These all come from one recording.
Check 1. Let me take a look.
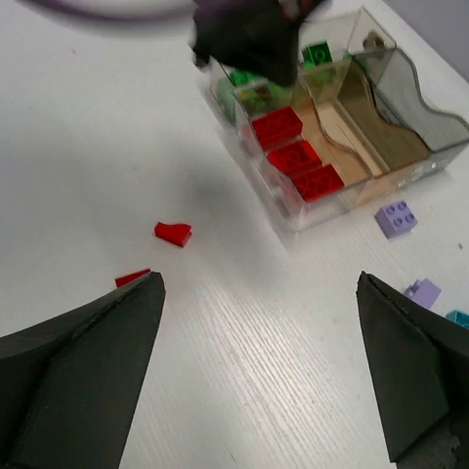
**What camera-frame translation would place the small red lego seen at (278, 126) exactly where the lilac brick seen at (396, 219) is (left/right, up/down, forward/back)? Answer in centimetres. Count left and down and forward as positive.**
[-12.7, 11.0, -3.2]

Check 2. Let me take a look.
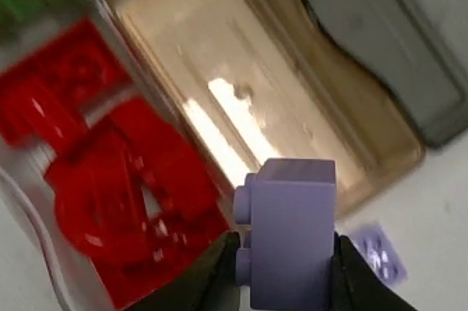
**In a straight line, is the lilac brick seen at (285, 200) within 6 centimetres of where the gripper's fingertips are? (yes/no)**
Yes

